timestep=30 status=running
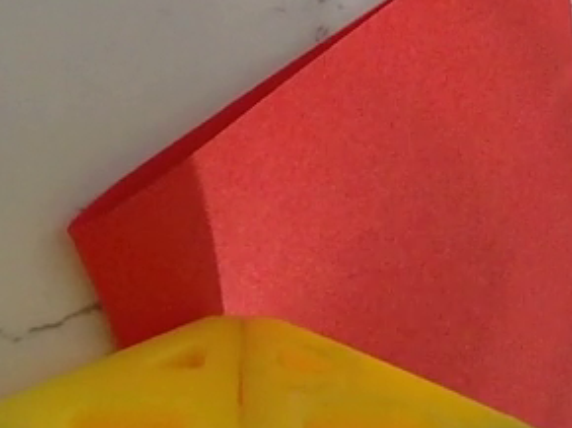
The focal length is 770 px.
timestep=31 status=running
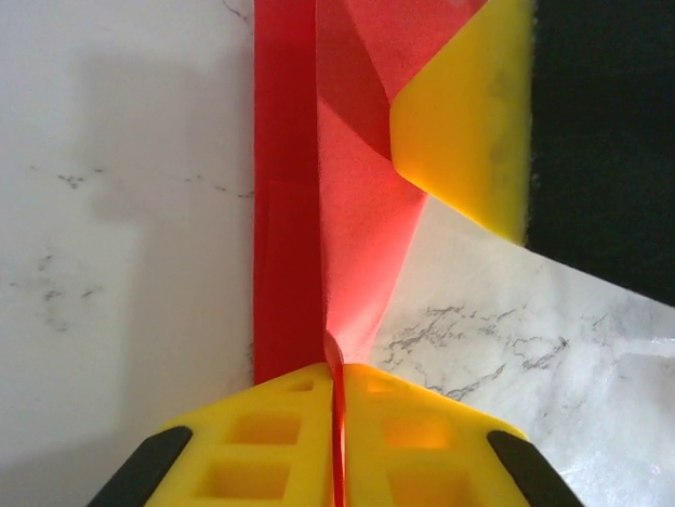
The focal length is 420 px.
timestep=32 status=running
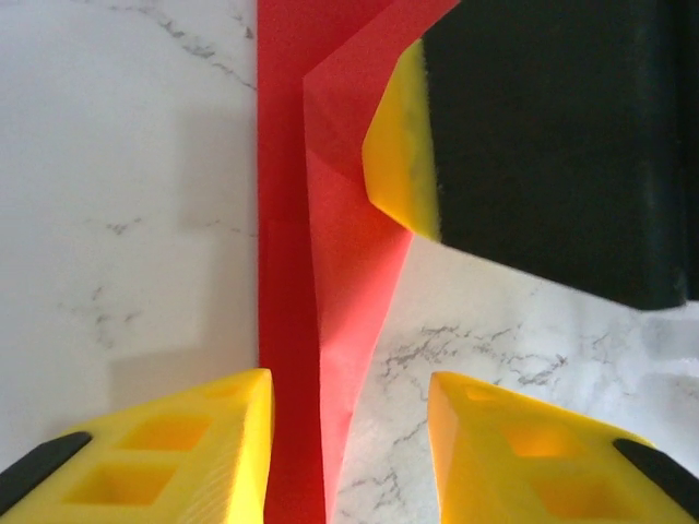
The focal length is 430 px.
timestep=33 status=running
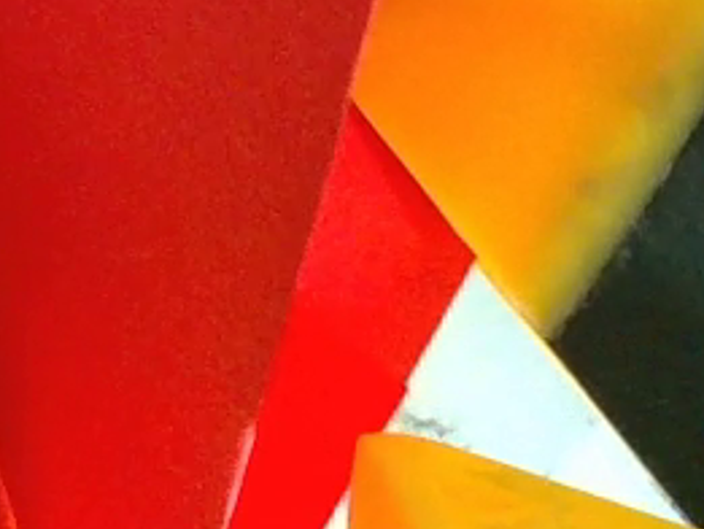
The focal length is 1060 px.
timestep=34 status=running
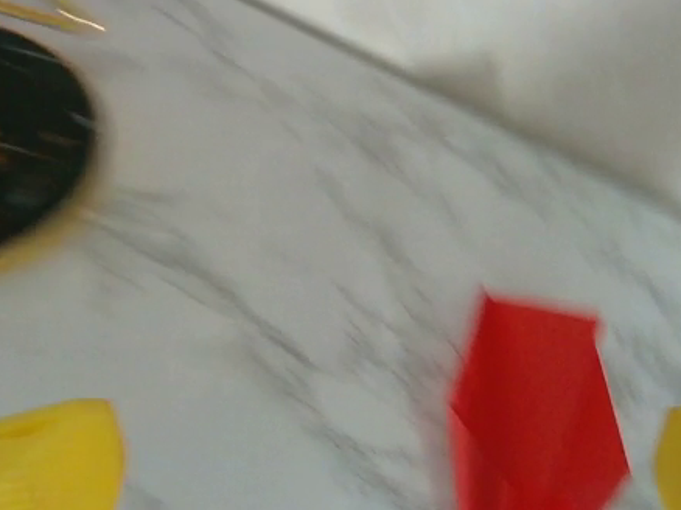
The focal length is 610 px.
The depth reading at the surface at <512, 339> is 35.6 cm.
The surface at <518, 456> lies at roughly 32.1 cm from the camera.
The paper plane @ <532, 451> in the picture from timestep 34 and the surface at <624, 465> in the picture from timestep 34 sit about 6.1 cm from each other.
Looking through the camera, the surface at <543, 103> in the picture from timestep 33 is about 9.7 cm away.
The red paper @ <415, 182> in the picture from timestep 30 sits 11.3 cm from the camera.
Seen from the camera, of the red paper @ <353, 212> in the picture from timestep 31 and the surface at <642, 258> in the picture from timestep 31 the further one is the red paper @ <353, 212> in the picture from timestep 31.
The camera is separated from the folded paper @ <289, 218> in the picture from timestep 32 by 11.1 cm.
